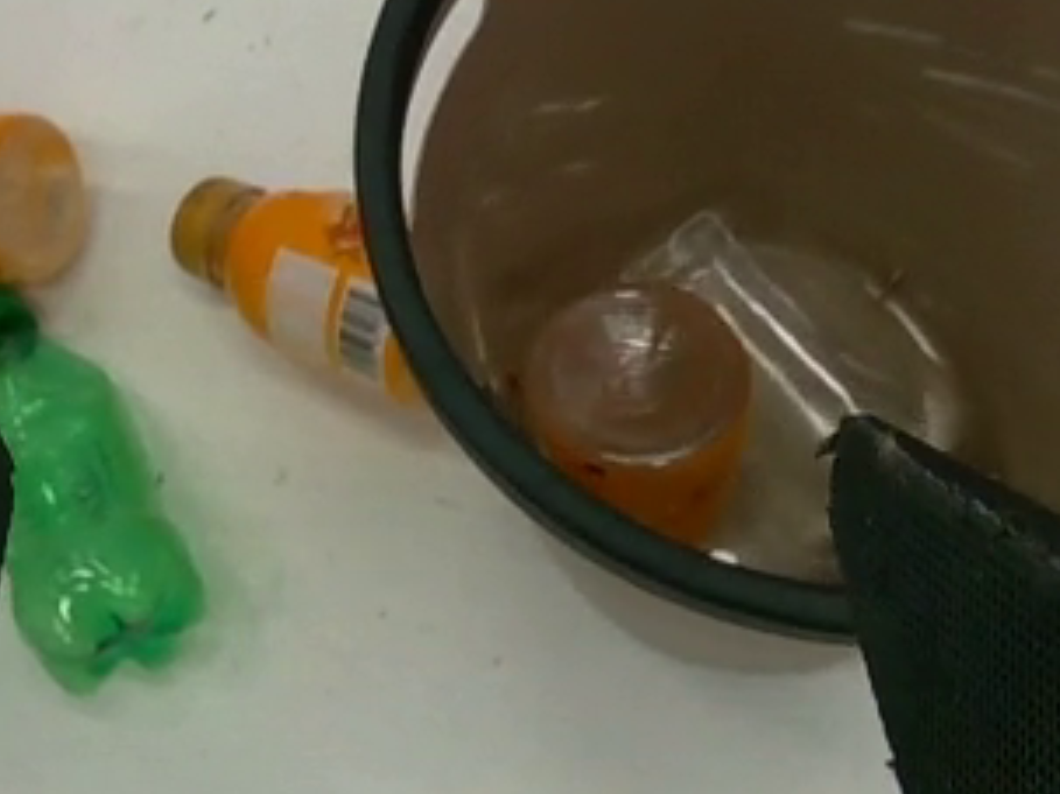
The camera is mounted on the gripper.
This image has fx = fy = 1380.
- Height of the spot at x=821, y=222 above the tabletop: 0.06 meters
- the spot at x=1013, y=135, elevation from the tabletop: 0.14 meters
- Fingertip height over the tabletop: 0.34 meters
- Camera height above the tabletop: 0.49 meters
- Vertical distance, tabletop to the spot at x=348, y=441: 0.00 meters
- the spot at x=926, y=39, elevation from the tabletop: 0.16 meters
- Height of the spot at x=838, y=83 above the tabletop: 0.13 meters
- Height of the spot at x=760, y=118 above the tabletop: 0.11 meters
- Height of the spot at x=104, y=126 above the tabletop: 0.00 meters
